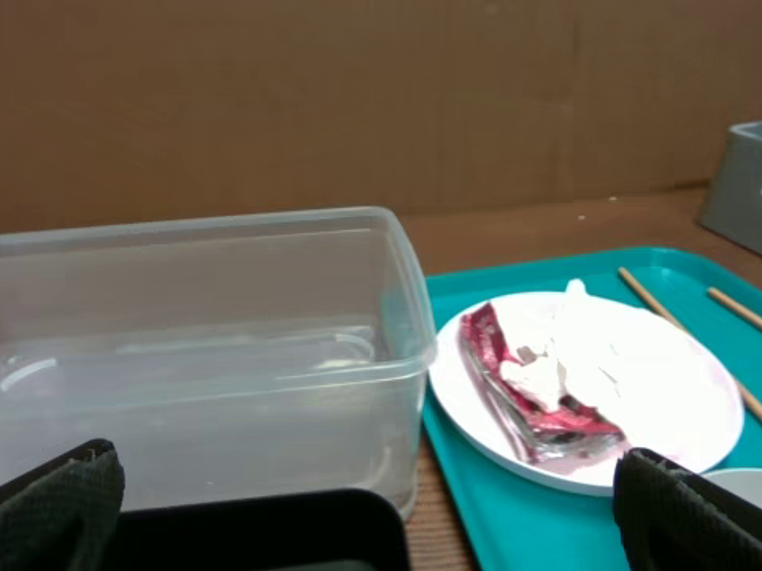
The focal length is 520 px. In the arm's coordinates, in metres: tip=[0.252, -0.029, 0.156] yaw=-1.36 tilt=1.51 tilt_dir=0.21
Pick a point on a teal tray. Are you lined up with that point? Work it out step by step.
Teal tray: at (537, 528)
Spot straight below the gripper: below the image
Error right in the image ≈ 0.080 m
Error up in the image ≈ 0.100 m
Image right, in the arm's axes = (cos(yaw), sin(yaw)) = (cos(-1.36), sin(-1.36)) = (0.209, -0.978)
Image up, in the arm's axes = (-sin(yaw), cos(yaw)) = (0.978, 0.209)
Move = error right × image right + error up × image up = 0.080 × (0.209, -0.978) + 0.100 × (0.978, 0.209) = (0.115, -0.057) m
New position = tip + move = (0.252, -0.029) + (0.115, -0.057) = (0.367, -0.086) m
Length of the move = √(0.115² + (-0.057)²) = 0.128 m
Lined up (within 0.02 m)? 0.128 ≥ 0.02, so no
